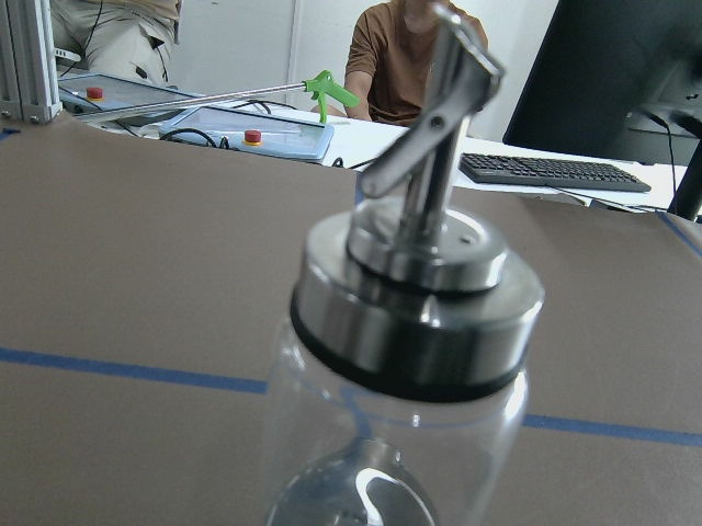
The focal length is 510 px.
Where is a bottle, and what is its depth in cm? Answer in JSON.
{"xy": [398, 382], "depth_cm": 9.2}
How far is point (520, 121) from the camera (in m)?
0.724
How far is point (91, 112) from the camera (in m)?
0.960
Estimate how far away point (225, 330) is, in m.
0.336
